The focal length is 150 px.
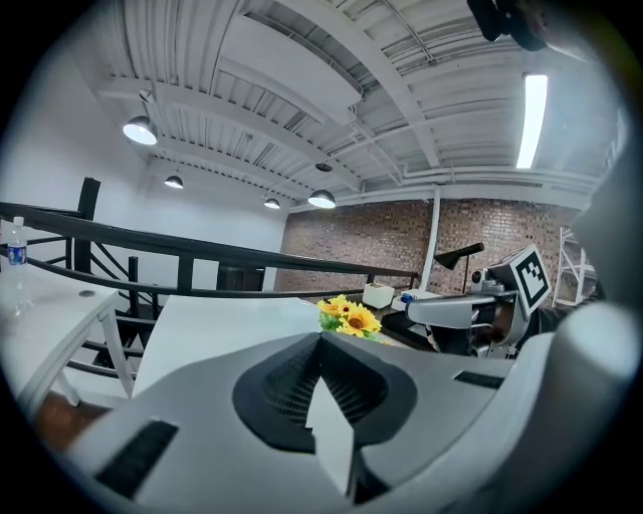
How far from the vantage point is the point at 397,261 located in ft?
10.388

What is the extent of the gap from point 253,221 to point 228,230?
2.988 ft

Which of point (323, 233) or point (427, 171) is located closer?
point (427, 171)

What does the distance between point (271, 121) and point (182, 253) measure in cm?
273.7

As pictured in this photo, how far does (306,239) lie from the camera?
535.3 centimetres

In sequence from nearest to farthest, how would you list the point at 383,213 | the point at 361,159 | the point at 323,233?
1. the point at 361,159
2. the point at 383,213
3. the point at 323,233

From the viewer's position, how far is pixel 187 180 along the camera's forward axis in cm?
321.6

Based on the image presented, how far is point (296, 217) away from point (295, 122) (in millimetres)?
3791

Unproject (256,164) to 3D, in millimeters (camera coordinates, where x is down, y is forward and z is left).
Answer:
(-2520, 3526, 1736)

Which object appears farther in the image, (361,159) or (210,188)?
(210,188)

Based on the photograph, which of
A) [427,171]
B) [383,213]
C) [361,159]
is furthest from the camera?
[383,213]

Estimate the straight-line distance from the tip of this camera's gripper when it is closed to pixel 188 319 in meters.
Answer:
0.562

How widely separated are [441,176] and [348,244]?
271.2 centimetres

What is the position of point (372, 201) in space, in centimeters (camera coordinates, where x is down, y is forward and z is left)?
(-145.2, 366.6, -131.4)

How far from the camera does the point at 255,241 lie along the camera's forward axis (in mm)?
5056

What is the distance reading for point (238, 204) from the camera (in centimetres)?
443.8

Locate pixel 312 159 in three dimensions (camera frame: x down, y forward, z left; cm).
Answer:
(-195.2, 269.0, 16.4)

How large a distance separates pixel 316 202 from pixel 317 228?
2.094 m

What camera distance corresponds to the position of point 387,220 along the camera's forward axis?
134.53 inches

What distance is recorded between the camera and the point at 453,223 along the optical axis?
94.03 inches

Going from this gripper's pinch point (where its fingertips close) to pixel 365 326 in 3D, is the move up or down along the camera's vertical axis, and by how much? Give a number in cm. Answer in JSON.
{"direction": "down", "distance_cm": 11.2}

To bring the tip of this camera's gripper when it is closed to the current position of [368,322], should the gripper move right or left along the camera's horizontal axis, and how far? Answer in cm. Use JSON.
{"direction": "right", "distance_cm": 10.5}

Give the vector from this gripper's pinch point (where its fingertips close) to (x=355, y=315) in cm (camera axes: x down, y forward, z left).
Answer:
(8.8, 23.8, -7.4)

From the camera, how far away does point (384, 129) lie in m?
1.889

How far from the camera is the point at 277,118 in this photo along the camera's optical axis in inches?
77.97

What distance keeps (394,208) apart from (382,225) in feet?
1.651

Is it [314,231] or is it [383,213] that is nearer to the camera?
[383,213]
